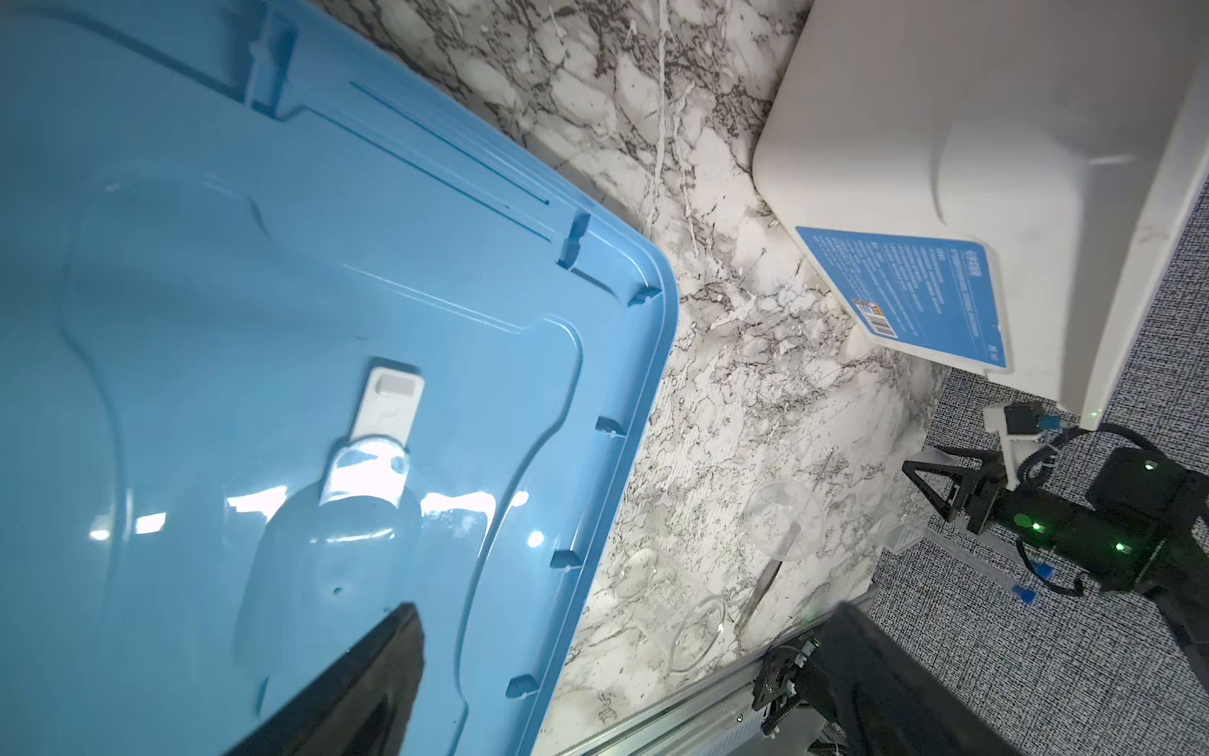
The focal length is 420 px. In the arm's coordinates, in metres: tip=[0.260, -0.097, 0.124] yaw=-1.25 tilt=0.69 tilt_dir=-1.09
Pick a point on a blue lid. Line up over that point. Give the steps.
Blue lid: pixel (271, 224)
Going straight down, the gripper lands at: (446, 439)
Error right in the image ≈ -0.039 m
Error up in the image ≈ 0.078 m
Image right, in the arm's axes = (cos(yaw), sin(yaw)) = (cos(-1.25), sin(-1.25)) = (0.315, -0.949)
Image up, in the arm's axes = (-sin(yaw), cos(yaw)) = (0.949, 0.315)
Move = error right × image right + error up × image up = -0.039 × (0.315, -0.949) + 0.078 × (0.949, 0.315) = (0.062, 0.062) m
New position = tip + move = (0.260, -0.097) + (0.062, 0.062) = (0.322, -0.035) m
Distance to move = √(0.062² + 0.062²) = 0.088 m
Lined up before the move (within 0.02 m)? 0.088 ≥ 0.02, so no
